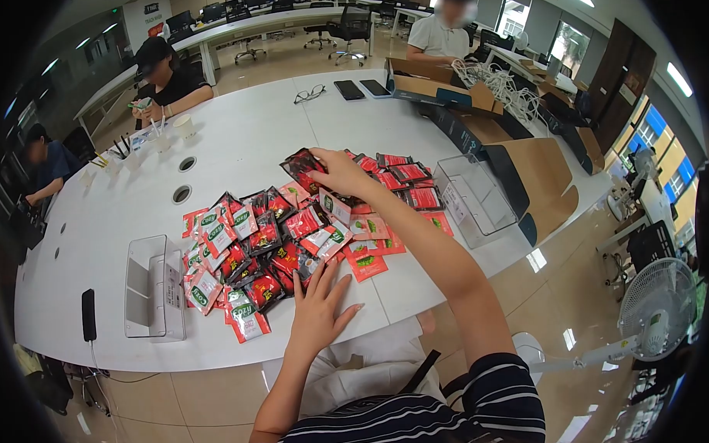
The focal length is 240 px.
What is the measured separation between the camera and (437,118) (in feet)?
2.261

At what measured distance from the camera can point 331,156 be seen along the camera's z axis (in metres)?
0.380

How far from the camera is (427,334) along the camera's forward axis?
0.567 meters

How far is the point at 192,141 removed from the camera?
615mm

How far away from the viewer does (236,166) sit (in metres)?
0.552

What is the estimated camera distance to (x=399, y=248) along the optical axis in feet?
1.490

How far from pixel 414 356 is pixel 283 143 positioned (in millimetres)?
672

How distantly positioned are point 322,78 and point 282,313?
89.7 centimetres

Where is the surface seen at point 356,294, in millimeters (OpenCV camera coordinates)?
(4, 129, 406)

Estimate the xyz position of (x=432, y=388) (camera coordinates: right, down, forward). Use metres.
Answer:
(0.187, 0.397, 0.439)

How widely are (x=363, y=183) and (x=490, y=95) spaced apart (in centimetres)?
64.8

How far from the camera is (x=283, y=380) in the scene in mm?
307

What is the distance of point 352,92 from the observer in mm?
778

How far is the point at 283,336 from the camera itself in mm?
349

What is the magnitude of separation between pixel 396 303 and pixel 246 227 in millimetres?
316

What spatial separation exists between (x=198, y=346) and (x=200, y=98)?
0.965 metres

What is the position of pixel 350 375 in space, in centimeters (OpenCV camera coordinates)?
(-1.0, 36.6, 47.7)

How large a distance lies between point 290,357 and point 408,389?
1.070ft
